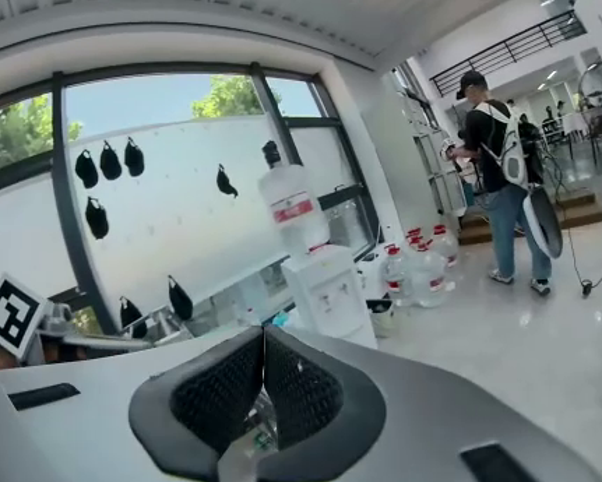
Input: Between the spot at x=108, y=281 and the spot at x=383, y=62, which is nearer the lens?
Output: The spot at x=108, y=281
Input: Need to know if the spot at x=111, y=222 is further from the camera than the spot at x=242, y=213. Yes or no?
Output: No
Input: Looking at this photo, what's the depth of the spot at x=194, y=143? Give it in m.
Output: 1.31 m
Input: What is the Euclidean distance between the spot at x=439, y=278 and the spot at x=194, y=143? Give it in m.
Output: 2.07 m
